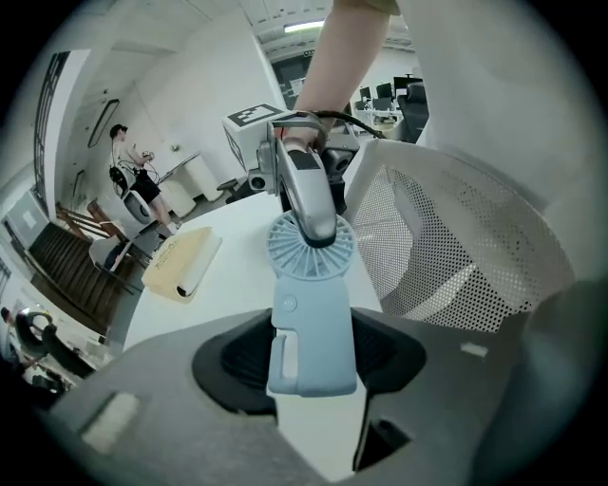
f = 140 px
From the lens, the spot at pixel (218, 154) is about 1.86m away.
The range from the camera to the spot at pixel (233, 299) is 0.20m.
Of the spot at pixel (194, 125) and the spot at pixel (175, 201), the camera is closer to the spot at pixel (194, 125).
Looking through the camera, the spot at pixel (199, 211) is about 1.94m away.
